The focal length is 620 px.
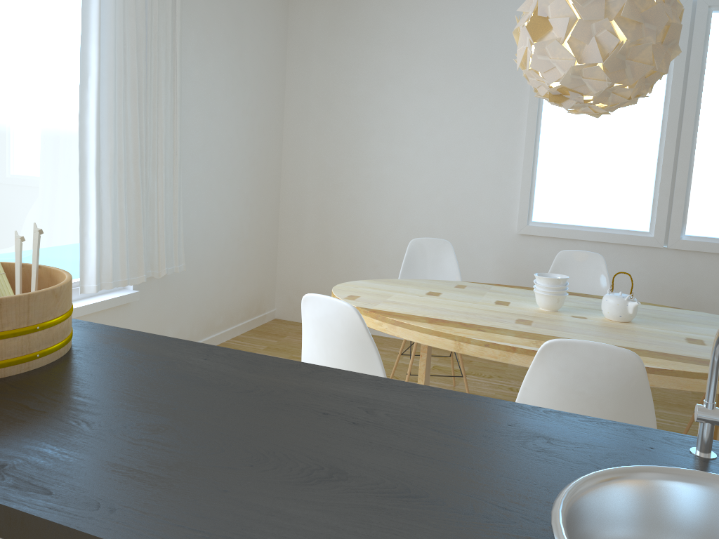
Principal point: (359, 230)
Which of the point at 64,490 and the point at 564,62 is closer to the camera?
the point at 64,490

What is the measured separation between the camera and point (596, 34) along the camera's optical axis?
2240 millimetres

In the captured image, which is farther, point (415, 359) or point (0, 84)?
point (415, 359)

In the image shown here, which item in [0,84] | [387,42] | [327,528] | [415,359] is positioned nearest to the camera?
[327,528]

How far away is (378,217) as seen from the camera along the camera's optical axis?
15.5 feet

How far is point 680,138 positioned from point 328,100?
8.09 ft

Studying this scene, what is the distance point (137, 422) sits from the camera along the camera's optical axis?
908 mm

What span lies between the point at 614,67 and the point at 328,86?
2818mm

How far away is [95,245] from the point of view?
3.05 meters

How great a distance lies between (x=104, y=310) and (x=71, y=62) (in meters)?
1.27

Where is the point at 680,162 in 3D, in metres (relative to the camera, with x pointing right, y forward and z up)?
(2.03, 3.93, 0.43)

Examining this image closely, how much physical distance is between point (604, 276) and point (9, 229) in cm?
307

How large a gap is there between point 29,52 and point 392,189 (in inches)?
102

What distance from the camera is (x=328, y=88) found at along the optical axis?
4.78 m

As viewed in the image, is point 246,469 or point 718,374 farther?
point 718,374

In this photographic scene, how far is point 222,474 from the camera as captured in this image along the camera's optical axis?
0.78 metres

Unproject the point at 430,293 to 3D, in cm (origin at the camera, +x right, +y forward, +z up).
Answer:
(34, 299, -31)

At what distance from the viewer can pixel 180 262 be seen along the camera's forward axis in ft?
12.2

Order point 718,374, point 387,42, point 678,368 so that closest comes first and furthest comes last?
point 718,374 → point 678,368 → point 387,42

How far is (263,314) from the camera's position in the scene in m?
4.93

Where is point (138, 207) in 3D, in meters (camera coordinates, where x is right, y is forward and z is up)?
(-1.16, 3.27, 0.12)

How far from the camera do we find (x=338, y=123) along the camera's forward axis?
4775 millimetres

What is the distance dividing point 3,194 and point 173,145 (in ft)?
3.38
